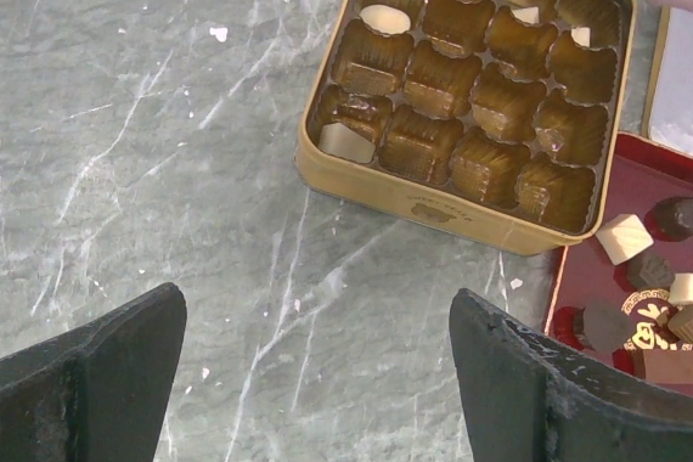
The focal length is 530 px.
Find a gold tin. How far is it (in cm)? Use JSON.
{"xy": [479, 96], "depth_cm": 32.8}
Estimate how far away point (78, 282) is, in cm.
30.9
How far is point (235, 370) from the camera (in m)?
0.31
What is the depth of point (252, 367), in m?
0.31
